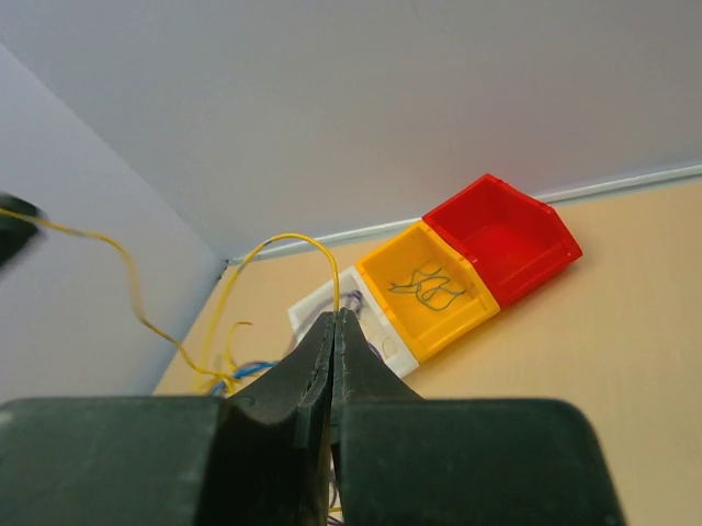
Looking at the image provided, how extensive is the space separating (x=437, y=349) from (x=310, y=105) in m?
0.41

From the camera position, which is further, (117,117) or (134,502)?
(117,117)

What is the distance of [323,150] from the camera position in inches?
28.43

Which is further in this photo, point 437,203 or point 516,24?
point 437,203

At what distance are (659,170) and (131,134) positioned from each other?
0.88 m

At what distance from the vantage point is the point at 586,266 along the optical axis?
1.768 feet

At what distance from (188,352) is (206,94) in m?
0.47

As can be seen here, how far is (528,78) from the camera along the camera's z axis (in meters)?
0.54

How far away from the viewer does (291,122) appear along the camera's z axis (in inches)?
27.31

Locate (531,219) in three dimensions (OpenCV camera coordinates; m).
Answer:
(0.236, -0.061, 0.571)

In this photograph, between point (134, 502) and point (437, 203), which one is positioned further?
point (437, 203)

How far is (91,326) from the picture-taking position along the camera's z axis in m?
0.78

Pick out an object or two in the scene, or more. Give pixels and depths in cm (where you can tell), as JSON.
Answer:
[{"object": "red bin", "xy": [505, 236], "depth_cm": 63.3}, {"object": "yellow bin", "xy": [432, 290], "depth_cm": 63.1}, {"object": "white bin", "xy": [378, 328]}]

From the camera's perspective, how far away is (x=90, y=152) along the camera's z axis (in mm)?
817

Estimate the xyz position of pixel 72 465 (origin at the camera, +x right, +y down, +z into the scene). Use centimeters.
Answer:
(-2.0, 1.4, 3.1)

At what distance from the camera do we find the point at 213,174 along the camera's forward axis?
0.84m

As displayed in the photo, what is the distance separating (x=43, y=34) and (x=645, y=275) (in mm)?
942

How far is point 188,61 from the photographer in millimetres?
658
